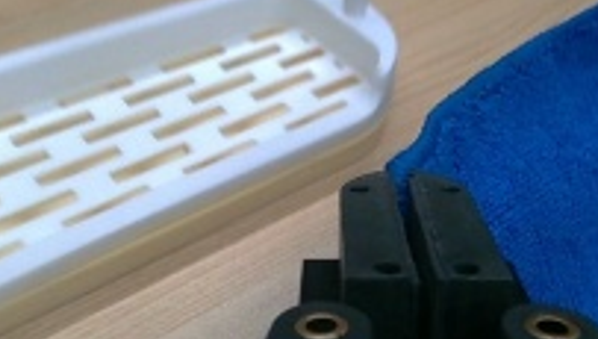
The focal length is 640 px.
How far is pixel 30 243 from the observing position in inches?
6.00

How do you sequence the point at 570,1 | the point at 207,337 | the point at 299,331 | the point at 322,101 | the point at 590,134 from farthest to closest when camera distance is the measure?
the point at 570,1, the point at 322,101, the point at 590,134, the point at 207,337, the point at 299,331

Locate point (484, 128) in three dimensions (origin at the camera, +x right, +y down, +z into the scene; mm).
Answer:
(46, -10, 155)

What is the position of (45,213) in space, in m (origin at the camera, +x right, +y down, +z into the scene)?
(-0.061, 0.011, 0.159)

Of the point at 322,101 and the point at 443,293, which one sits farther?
the point at 322,101

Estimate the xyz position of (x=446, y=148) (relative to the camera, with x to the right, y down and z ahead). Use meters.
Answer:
(0.034, -0.005, 0.146)

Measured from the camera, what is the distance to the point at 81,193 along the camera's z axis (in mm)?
164

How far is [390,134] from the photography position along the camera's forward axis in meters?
0.203

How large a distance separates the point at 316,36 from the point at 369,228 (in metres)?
0.130

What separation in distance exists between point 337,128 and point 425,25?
92 mm

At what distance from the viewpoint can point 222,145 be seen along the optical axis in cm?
17.7

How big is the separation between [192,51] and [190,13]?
0.012 metres

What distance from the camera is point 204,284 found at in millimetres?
160

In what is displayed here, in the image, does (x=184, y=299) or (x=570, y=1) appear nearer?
(x=184, y=299)

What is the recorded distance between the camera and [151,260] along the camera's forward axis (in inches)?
6.44

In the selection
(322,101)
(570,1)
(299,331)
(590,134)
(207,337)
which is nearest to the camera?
(299,331)

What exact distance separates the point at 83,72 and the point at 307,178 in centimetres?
7.2

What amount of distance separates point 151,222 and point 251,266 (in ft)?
0.090

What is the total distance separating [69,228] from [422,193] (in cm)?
8.8

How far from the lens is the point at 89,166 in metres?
0.171

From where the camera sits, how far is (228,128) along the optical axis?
18.3 centimetres

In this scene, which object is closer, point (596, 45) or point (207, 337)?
point (207, 337)

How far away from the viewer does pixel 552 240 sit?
0.161m
